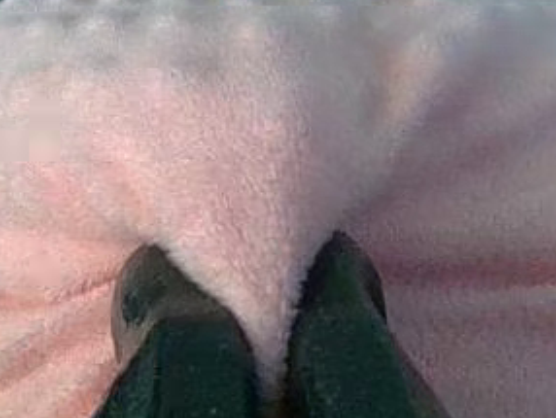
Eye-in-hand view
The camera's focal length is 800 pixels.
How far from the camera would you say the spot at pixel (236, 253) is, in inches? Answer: 3.2 inches
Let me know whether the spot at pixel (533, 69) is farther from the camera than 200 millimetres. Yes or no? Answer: no
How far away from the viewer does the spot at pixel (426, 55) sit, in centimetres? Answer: 12.7 centimetres
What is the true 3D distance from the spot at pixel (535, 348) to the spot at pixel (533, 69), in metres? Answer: 0.050 metres
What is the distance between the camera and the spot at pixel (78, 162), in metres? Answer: 0.106 metres
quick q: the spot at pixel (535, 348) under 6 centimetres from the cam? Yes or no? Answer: no
